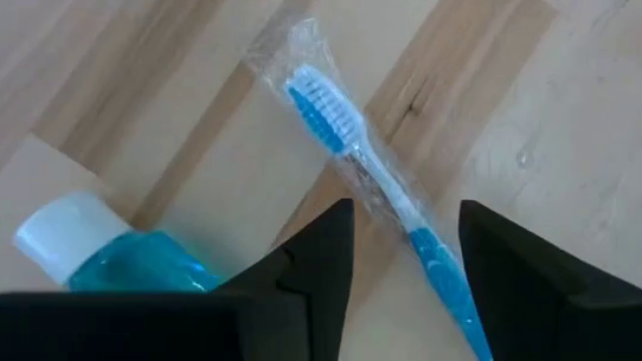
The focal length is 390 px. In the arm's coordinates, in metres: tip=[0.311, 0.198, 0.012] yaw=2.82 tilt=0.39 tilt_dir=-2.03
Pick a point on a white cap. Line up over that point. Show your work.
White cap: pixel (70, 236)
Spot straight below the gripper: (399, 205)
Gap right in the picture ≈ -0.095 m
Gap up in the picture ≈ -0.007 m
Picture right, in the arm's axes = (cos(yaw), sin(yaw)) = (cos(2.82), sin(2.82)) = (-0.949, 0.316)
Picture up, in the arm's axes = (-sin(yaw), cos(yaw)) = (-0.316, -0.949)
Move = gap right * picture right + gap up * picture up = -0.095 * (-0.949, 0.316) + (-0.007) * (-0.316, -0.949) = (0.092, -0.023) m
Goal = tip + move = (0.311, 0.198) + (0.092, -0.023) = (0.403, 0.175) m
Length of the move = sqrt(0.092^2 + (-0.023)^2) = 0.095 m
Lined up already (within 0.02 m)? 0.095 >= 0.02, so no
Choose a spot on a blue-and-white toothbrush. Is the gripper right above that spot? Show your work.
Blue-and-white toothbrush: pixel (373, 169)
Spot straight below the gripper: (399, 205)
Gap right in the picture ≈ -0.008 m
Gap up in the picture ≈ 0.012 m
Picture right, in the arm's axes = (cos(yaw), sin(yaw)) = (cos(2.82), sin(2.82)) = (-0.949, 0.316)
Picture up, in the arm's axes = (-sin(yaw), cos(yaw)) = (-0.316, -0.949)
Move = gap right * picture right + gap up * picture up = -0.008 * (-0.949, 0.316) + 0.012 * (-0.316, -0.949) = (0.004, -0.014) m
Goal = tip + move = (0.311, 0.198) + (0.004, -0.014) = (0.315, 0.184) m
Length of the move = sqrt(0.004^2 + (-0.014)^2) = 0.015 m
Lined up (within 0.02 m)? 0.015 < 0.02, so yes
